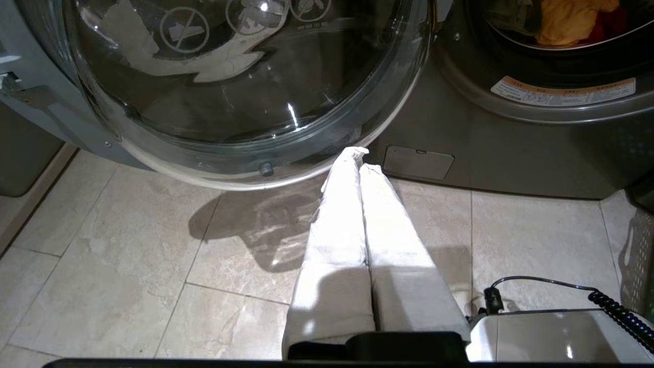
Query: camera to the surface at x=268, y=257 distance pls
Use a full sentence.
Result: Along the camera's viewing axis, the surface at x=268, y=257 is 82.9cm out.
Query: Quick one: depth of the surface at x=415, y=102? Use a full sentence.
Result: Seen from the camera, the surface at x=415, y=102 lies at a depth of 67.1cm.
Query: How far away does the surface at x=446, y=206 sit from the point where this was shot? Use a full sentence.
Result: From the viewpoint of this photo, the surface at x=446, y=206 is 88.7cm away.
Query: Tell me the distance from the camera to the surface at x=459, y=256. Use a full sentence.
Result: Looking through the camera, the surface at x=459, y=256 is about 81.6cm away.
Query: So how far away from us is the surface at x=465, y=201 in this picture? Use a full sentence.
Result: Looking through the camera, the surface at x=465, y=201 is about 89.4cm away.
